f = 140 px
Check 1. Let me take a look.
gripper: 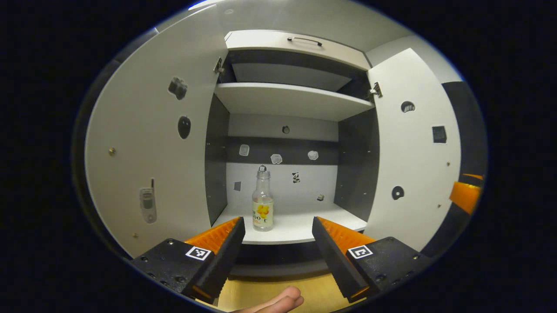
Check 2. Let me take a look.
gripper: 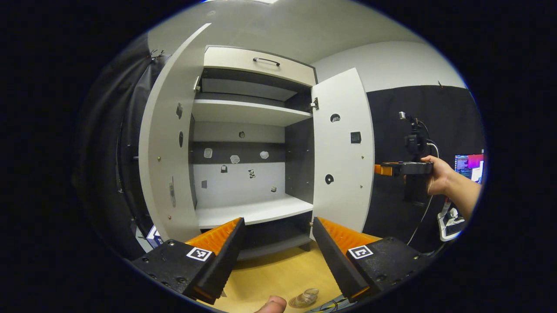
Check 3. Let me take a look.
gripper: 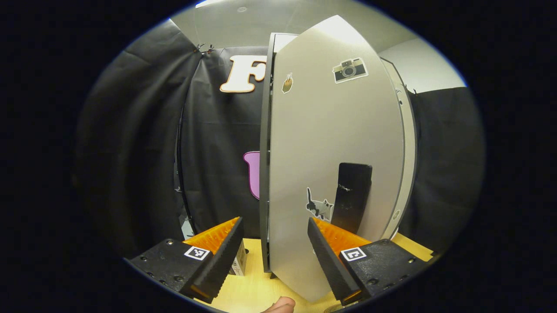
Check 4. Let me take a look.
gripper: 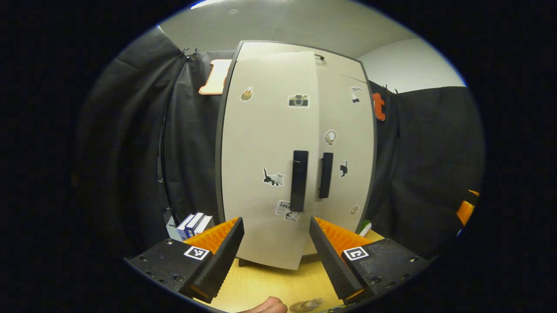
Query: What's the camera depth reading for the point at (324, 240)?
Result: 0.091 metres
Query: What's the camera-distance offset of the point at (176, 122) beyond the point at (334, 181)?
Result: 0.211 metres
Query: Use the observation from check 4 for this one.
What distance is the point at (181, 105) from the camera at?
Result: 0.599 metres
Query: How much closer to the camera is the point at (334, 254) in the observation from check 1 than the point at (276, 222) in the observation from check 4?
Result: 0.249 metres
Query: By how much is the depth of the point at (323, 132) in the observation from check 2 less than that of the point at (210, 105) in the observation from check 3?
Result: 0.098 metres
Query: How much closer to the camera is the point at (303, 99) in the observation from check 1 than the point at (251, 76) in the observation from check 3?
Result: 0.205 metres
